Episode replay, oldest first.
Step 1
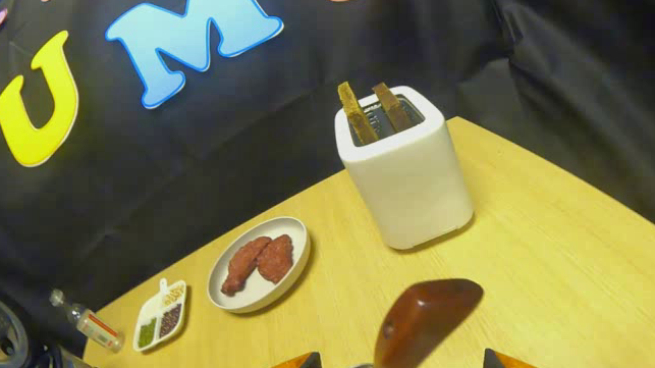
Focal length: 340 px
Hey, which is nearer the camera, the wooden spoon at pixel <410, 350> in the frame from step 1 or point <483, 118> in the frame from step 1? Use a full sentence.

Between the wooden spoon at pixel <410, 350> in the frame from step 1 and point <483, 118> in the frame from step 1, the one closer to the camera is the wooden spoon at pixel <410, 350> in the frame from step 1.

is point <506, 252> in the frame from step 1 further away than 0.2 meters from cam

yes

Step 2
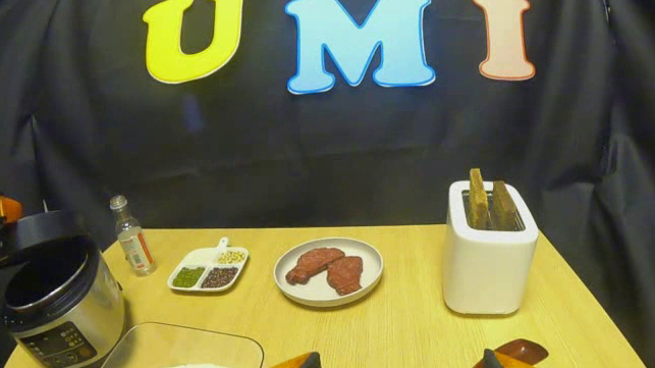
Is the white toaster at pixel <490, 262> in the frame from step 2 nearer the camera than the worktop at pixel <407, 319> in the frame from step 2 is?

yes

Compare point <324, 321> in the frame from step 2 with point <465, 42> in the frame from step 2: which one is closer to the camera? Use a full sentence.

Of point <465, 42> in the frame from step 2 and point <324, 321> in the frame from step 2, the one nearer the lens is point <324, 321> in the frame from step 2.

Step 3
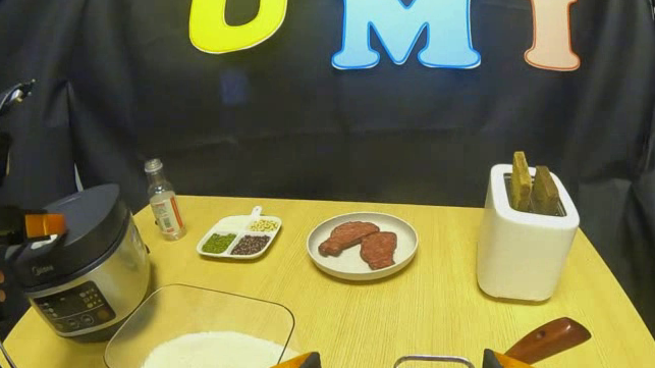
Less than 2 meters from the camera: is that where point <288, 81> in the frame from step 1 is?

yes

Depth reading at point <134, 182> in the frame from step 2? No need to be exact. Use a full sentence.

From where the picture was taken, point <134, 182> in the frame from step 2 is about 0.86 meters away.

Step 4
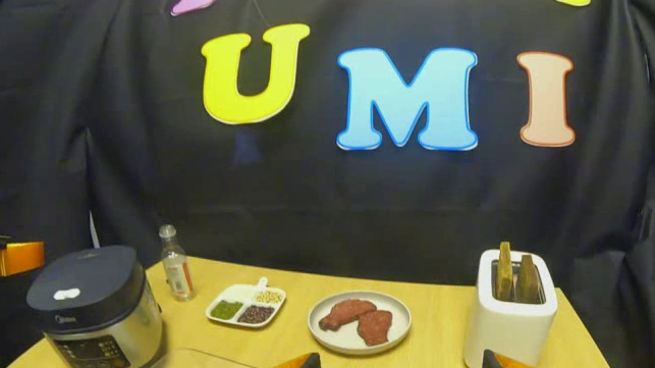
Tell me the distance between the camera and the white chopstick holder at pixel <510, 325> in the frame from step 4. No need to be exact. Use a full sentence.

The distance from the camera to the white chopstick holder at pixel <510, 325> in the frame from step 4 is 0.36 meters.

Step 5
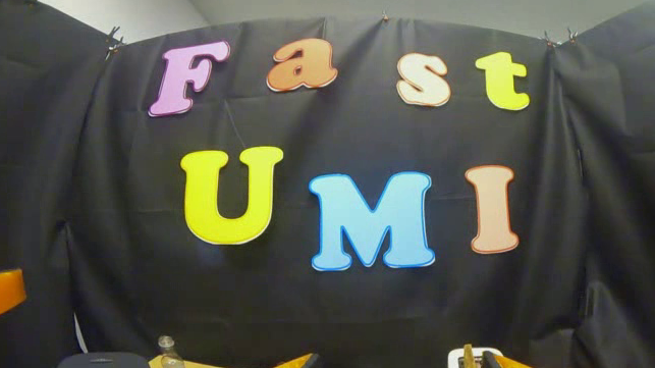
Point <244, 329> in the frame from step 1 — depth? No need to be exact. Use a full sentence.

Point <244, 329> in the frame from step 1 is at a depth of 0.41 meters.

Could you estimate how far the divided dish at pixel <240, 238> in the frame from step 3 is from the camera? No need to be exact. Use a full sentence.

Along the camera's viewing axis, the divided dish at pixel <240, 238> in the frame from step 3 is 0.66 meters out.

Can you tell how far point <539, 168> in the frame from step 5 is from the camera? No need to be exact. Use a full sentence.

Relative to the camera, point <539, 168> in the frame from step 5 sits at a depth of 0.93 meters.

